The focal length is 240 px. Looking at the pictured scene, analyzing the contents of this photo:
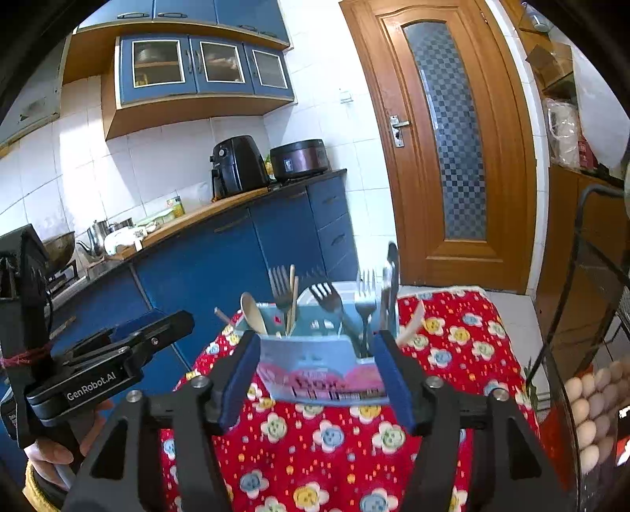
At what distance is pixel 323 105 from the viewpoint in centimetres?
121.6

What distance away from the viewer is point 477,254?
45.89 inches

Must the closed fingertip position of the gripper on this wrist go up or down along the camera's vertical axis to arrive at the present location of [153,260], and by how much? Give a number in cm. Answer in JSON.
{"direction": "up", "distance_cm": 7.3}

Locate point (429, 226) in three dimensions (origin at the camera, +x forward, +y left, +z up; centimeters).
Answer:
(125.7, -64.8, 27.0)

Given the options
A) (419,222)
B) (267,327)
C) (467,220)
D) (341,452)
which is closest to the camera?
(341,452)

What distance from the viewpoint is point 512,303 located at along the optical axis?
1.056 m

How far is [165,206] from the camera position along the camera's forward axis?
39.07 inches

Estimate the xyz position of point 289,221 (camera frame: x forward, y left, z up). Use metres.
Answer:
(1.036, 0.113, 0.227)

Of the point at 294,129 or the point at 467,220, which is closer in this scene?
the point at 467,220

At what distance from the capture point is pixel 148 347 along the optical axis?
0.125m

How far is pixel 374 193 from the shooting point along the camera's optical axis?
136.5 cm

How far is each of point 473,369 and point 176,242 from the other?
0.751 metres

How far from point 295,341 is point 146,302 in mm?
547

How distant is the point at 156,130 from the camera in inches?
34.15

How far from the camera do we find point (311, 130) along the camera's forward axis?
4.419 feet

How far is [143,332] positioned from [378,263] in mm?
1552

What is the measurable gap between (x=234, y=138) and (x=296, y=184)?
0.367m

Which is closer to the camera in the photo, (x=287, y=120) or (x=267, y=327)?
(x=267, y=327)

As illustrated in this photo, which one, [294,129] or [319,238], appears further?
[294,129]

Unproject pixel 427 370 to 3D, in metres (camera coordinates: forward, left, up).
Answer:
(0.313, -0.167, -0.144)

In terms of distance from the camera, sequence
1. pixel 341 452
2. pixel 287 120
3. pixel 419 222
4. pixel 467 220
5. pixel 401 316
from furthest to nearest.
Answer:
pixel 287 120, pixel 419 222, pixel 467 220, pixel 401 316, pixel 341 452

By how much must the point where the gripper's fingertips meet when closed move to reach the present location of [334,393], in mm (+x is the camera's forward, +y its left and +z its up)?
(147, -22, -113)

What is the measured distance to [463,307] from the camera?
1.294 ft

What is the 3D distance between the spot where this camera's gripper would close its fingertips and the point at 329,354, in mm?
124

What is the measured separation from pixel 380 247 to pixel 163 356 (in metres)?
1.345

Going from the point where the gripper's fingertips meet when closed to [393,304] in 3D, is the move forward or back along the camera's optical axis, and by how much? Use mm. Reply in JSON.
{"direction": "forward", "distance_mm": 127}

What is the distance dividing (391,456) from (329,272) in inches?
45.73
